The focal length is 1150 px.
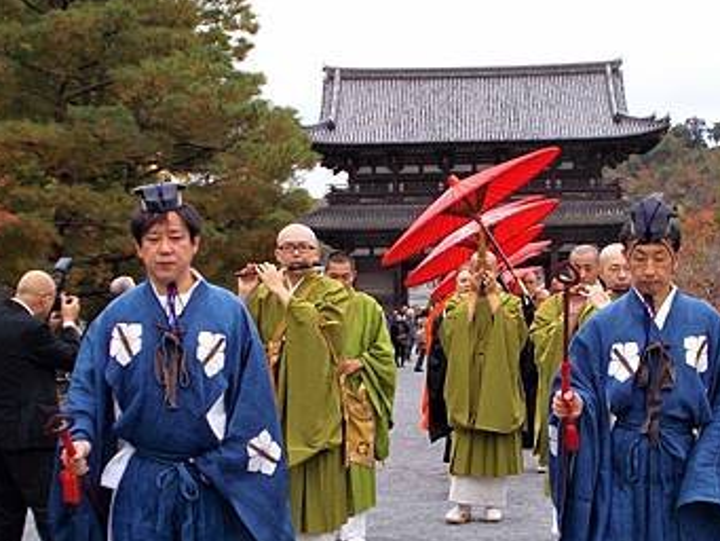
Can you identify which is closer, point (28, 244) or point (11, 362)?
point (11, 362)

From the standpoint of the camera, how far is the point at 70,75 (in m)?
22.9

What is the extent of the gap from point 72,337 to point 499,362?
325 cm

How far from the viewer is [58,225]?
883 inches

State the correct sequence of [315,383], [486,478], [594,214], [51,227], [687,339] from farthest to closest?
1. [594,214]
2. [51,227]
3. [486,478]
4. [315,383]
5. [687,339]

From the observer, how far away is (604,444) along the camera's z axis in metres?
4.20

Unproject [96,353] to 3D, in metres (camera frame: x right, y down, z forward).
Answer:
(-0.96, 0.31, 4.26)

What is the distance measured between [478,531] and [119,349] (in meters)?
4.61

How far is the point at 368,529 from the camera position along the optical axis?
8366mm

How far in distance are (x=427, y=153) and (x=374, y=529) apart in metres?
34.4

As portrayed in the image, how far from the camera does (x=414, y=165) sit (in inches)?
1671

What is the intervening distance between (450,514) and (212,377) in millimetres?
4770

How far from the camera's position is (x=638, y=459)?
163 inches

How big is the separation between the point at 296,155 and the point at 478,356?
672 inches

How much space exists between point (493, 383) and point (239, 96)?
16668mm

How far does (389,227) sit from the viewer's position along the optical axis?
39.4 meters

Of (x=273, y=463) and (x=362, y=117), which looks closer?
(x=273, y=463)

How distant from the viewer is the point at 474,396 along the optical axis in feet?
28.6

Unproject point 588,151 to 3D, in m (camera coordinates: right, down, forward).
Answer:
(8.33, -4.36, 41.71)

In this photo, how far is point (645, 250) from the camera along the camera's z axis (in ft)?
14.2

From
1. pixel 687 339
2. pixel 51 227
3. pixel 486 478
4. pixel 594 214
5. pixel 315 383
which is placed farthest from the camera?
pixel 594 214

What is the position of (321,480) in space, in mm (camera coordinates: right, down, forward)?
(-203, 1127, 6155)

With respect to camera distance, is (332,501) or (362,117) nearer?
(332,501)
